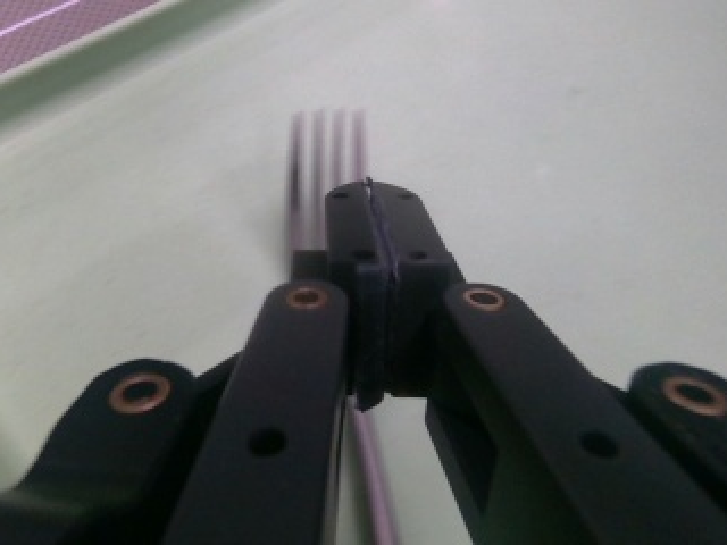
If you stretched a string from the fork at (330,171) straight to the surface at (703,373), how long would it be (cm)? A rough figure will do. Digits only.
11
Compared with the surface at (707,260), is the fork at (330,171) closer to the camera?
yes
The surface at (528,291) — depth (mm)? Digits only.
156
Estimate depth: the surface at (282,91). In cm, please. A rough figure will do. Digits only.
15
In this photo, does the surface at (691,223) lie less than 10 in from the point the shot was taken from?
yes
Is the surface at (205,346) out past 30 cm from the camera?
no
